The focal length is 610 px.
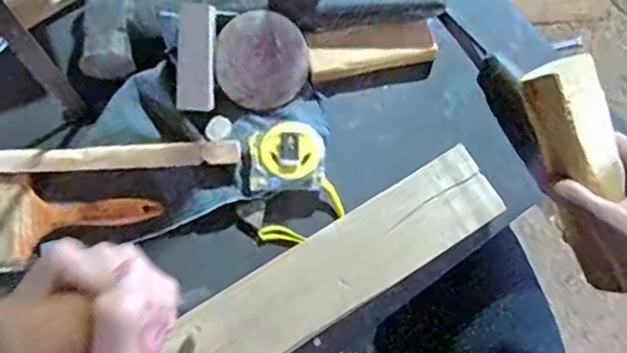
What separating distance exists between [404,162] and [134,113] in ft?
0.882

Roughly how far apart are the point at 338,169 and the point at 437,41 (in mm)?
164

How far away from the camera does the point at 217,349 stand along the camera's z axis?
0.492 metres

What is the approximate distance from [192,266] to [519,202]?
0.320 m

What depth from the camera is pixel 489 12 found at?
0.650 m

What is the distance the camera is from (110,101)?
57.3 cm

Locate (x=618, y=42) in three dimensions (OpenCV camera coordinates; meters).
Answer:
(0.778, -0.343, 1.556)

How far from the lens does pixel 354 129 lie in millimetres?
609

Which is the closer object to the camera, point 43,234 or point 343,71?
point 43,234

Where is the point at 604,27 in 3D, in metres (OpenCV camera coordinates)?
(0.739, -0.379, 1.545)

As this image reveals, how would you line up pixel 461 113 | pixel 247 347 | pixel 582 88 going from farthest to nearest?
1. pixel 461 113
2. pixel 247 347
3. pixel 582 88

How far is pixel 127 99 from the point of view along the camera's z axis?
1.878 ft

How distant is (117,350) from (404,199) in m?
0.341

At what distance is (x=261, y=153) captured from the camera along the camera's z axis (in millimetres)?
558

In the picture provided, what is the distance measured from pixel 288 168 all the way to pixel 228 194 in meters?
0.060

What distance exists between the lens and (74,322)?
8.86 inches

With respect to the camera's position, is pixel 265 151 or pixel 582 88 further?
pixel 265 151

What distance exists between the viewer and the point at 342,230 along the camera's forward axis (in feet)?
1.726

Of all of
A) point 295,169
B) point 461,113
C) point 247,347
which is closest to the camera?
point 247,347

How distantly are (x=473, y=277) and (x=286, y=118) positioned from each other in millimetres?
249

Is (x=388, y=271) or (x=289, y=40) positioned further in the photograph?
(x=289, y=40)

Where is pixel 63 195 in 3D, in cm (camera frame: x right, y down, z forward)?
(-22.7, 1.7, 54.7)

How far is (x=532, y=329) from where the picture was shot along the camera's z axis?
615 mm
